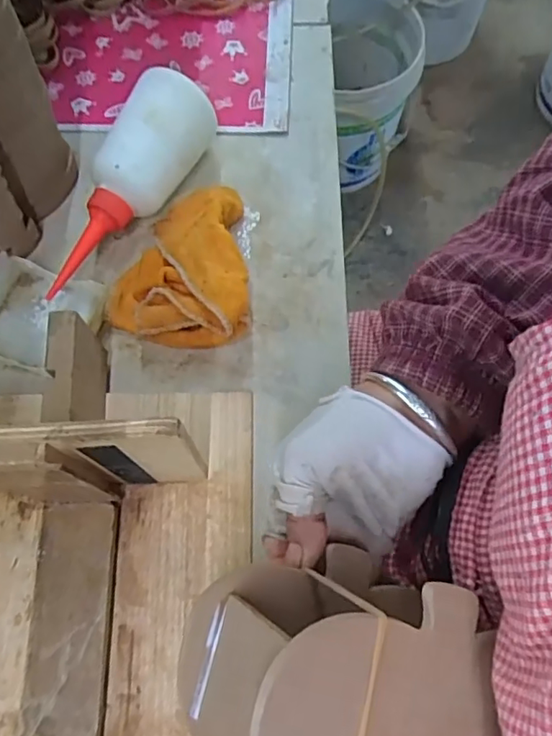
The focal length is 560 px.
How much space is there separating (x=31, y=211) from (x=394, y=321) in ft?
0.924

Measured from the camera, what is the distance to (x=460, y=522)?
268 millimetres

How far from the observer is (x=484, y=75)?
52.72 inches

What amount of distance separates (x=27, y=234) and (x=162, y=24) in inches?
8.91

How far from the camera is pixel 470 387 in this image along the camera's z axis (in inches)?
10.34

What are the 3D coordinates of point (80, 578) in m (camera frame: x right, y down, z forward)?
(-0.109, 0.117, 0.309)

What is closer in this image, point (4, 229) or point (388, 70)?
point (4, 229)

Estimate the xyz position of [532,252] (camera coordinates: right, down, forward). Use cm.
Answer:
(12.0, -5.4, 26.4)

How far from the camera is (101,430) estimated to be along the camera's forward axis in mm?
251

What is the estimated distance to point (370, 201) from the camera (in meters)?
1.197

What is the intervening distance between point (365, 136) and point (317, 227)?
29.24 inches

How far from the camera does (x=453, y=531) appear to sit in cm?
26.9

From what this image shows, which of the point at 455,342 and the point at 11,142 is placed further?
the point at 11,142

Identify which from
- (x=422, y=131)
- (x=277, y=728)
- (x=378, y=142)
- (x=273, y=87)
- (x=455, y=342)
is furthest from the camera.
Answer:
(x=422, y=131)

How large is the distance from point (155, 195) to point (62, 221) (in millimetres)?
78

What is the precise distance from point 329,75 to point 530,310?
31.3 cm

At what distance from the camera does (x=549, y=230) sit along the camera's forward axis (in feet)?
0.844

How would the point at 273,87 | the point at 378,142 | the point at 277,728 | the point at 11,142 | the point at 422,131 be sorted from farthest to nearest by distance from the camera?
the point at 422,131
the point at 378,142
the point at 273,87
the point at 11,142
the point at 277,728

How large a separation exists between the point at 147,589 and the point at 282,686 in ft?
0.545

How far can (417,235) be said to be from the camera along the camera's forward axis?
1.188 metres

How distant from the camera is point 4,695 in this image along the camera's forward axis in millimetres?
301

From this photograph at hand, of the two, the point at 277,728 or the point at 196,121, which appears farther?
the point at 196,121

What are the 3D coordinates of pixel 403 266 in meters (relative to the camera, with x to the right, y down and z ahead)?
(0.261, -0.207, 1.155)
